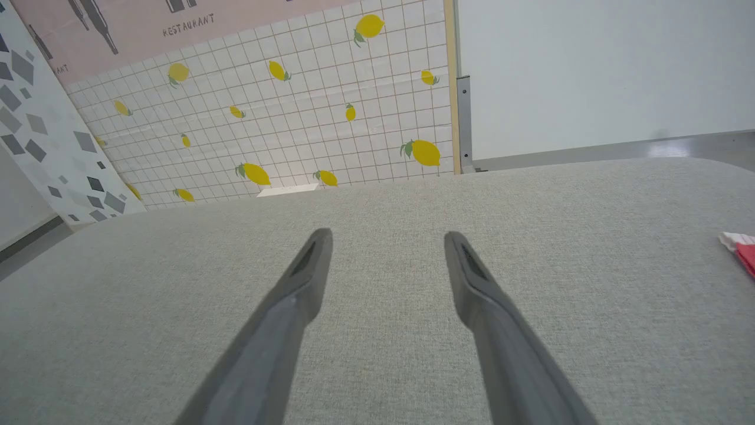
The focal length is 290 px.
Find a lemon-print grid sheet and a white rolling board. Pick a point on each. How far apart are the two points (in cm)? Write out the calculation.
Lemon-print grid sheet: at (305, 99), depth: about 85.6 cm
White rolling board: at (596, 71), depth: about 86.4 cm
Difference across the image: about 88.0 cm
Depth difference = 86.4 - 85.6 = 0.8 cm
Distance = sqrt(difference across the image^2 + depth difference^2) = sqrt(88.0^2 + 0.8^2) = 88.0 cm
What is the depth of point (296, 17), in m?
0.744
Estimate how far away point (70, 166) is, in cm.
112.1
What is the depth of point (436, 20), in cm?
70.9
